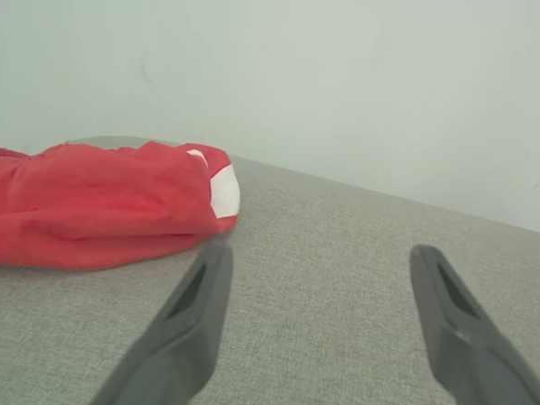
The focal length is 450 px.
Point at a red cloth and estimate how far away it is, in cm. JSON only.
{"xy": [81, 206], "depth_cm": 26.6}
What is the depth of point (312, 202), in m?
0.412
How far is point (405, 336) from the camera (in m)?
0.273
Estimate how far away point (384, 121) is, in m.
0.626
